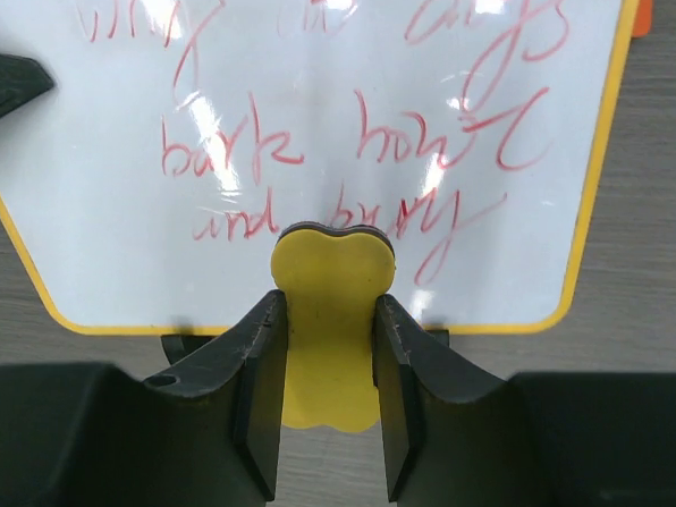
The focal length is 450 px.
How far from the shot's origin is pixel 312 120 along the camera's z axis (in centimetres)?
19.4

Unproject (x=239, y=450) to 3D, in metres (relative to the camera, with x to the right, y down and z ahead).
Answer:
(-0.016, 0.032, 0.073)

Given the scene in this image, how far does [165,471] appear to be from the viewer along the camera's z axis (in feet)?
0.167

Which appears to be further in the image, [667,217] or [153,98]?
[667,217]

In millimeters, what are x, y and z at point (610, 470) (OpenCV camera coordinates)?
(19, 15, 30)

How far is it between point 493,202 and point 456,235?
0.077ft

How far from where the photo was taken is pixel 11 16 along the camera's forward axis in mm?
183

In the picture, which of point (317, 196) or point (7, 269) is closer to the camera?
point (317, 196)

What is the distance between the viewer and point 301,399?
147 millimetres

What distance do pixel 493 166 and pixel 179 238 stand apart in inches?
6.27

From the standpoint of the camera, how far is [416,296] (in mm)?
237

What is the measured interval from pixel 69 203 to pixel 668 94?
0.350 m

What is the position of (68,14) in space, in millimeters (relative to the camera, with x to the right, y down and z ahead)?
(-111, -98, 181)

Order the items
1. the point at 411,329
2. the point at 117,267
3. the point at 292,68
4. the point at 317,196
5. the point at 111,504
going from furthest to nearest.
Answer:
1. the point at 117,267
2. the point at 317,196
3. the point at 292,68
4. the point at 411,329
5. the point at 111,504

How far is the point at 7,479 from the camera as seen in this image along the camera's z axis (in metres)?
0.030

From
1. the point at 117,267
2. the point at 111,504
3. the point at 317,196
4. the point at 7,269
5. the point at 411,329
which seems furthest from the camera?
the point at 7,269

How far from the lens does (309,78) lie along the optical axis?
0.608 feet

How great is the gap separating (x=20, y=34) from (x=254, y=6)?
0.335ft

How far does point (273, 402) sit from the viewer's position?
0.104m

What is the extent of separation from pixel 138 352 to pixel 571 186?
27.6cm

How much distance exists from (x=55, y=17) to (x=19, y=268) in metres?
0.198

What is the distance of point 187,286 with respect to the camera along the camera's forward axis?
247 millimetres

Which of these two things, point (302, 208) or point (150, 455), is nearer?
point (150, 455)
